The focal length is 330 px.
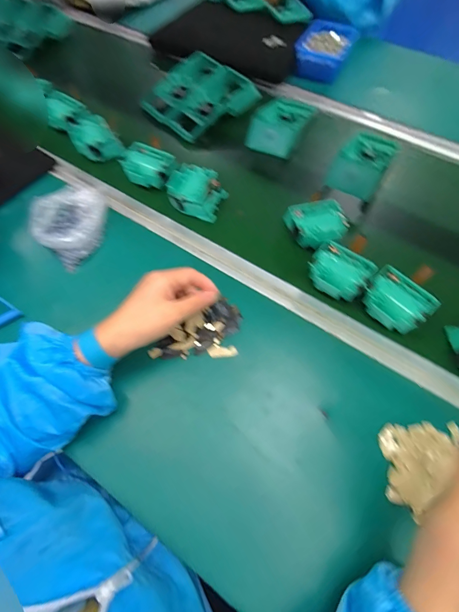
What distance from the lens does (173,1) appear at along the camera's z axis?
969mm

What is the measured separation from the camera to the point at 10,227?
1.757ft

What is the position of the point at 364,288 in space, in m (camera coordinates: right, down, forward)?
(0.175, -0.022, 0.422)

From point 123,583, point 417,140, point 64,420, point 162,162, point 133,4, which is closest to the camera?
point 123,583

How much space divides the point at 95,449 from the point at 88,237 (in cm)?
29.4

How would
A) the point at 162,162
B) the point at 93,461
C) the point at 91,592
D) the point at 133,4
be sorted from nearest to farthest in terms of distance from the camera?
the point at 91,592
the point at 93,461
the point at 162,162
the point at 133,4

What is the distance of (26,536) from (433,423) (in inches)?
16.12

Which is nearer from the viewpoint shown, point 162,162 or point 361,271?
point 361,271

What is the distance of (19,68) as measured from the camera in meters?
0.738

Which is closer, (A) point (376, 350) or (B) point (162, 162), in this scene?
(A) point (376, 350)

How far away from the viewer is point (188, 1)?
0.946 metres

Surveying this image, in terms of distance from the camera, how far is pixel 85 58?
2.788 feet

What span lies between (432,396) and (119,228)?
49.7 centimetres

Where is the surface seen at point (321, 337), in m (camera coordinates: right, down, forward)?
(0.123, 0.042, 0.434)

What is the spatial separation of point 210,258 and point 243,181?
0.184 metres

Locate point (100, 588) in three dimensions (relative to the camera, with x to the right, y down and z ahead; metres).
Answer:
(-0.084, 0.185, 0.213)

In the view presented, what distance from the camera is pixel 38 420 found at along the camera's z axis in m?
0.333

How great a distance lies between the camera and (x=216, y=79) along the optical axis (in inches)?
26.02

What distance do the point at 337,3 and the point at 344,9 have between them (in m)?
0.023

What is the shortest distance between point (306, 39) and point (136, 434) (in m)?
0.880

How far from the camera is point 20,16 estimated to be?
838mm

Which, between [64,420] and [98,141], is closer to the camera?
[64,420]

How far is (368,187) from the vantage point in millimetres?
538
